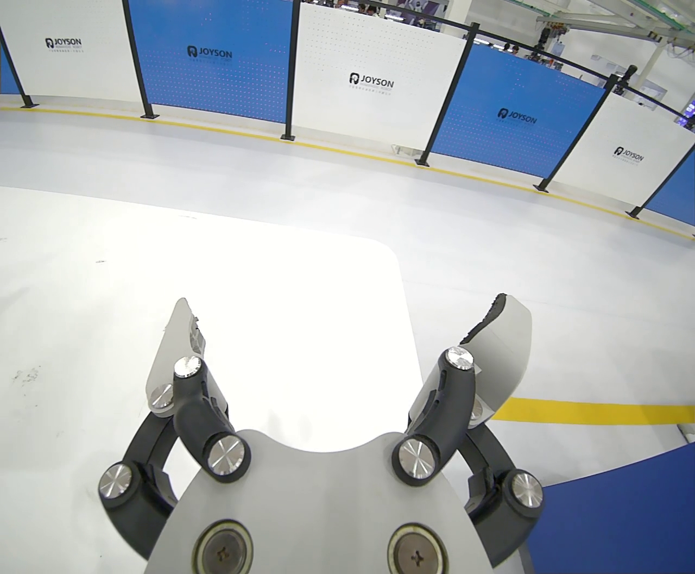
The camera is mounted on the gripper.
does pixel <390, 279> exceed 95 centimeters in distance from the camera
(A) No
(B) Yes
A
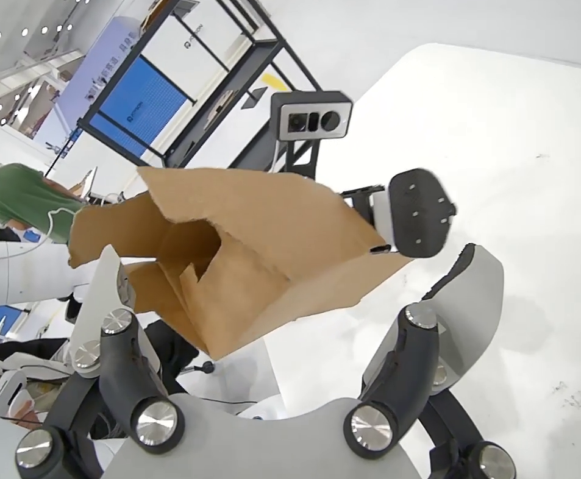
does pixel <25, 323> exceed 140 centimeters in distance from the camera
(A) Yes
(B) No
A
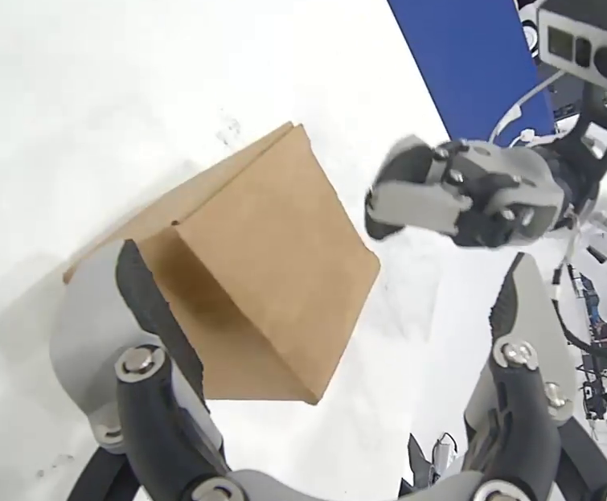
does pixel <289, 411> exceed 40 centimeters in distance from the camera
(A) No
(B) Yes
A
